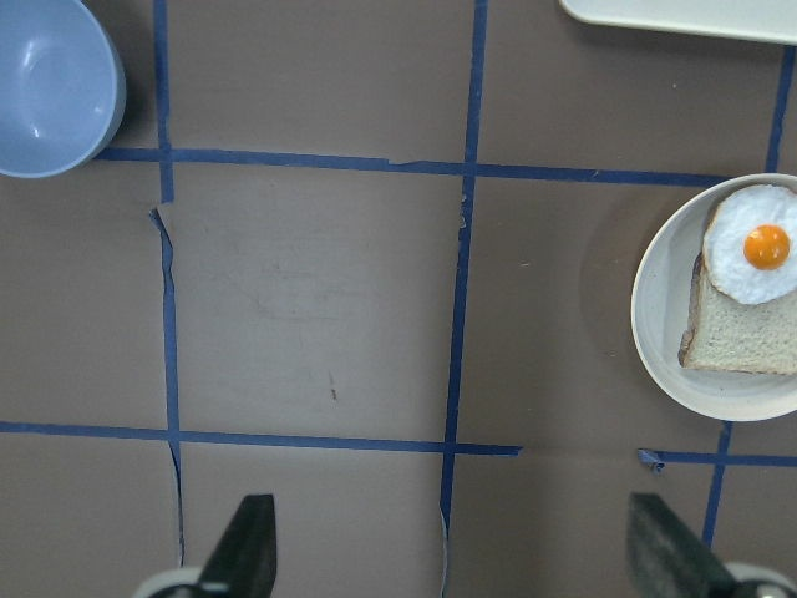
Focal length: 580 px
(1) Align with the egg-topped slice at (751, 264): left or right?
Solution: Right.
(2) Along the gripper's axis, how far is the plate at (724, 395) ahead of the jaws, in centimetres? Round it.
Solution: Something like 32 centimetres.
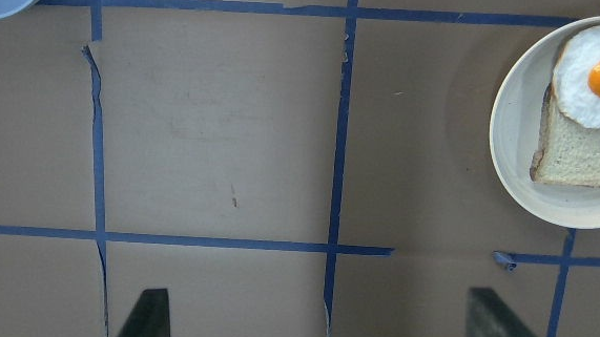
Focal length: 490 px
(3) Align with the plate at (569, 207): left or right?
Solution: Right.
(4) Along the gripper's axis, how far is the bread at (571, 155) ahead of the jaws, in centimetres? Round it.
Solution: Something like 30 centimetres.
